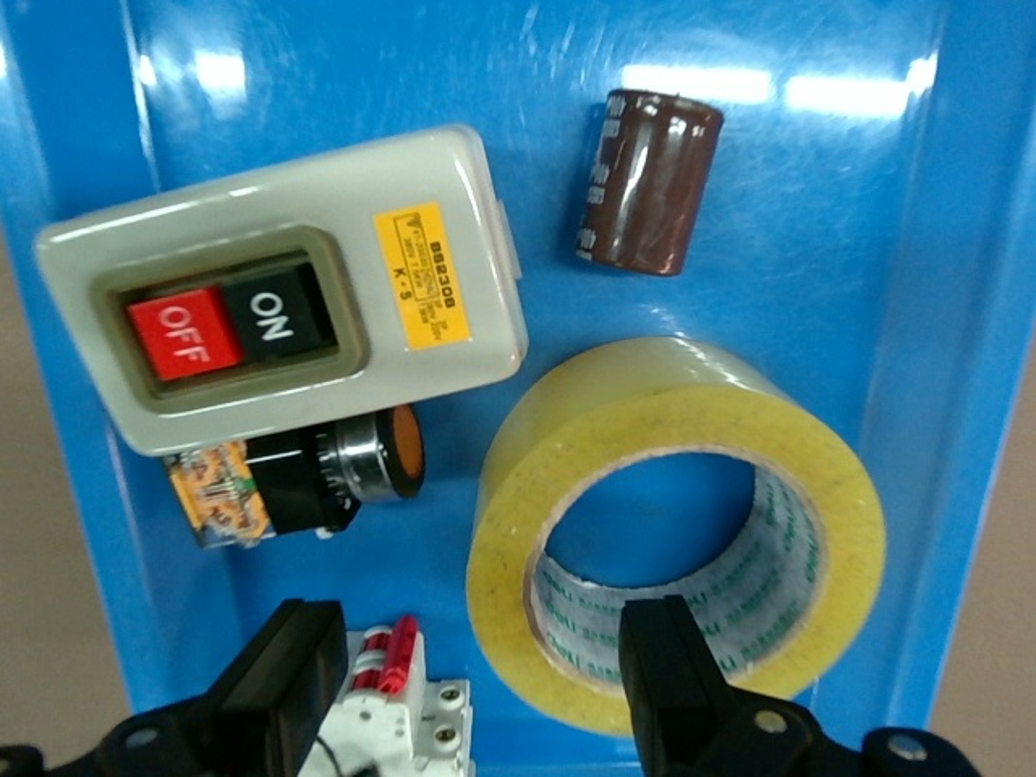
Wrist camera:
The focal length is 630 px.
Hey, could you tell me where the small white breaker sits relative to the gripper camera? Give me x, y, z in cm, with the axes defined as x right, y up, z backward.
-3.6, -10.5, -20.6
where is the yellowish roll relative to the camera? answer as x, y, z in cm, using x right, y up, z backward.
5.5, -4.9, -21.8
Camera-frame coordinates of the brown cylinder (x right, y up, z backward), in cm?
3.1, 5.2, -15.4
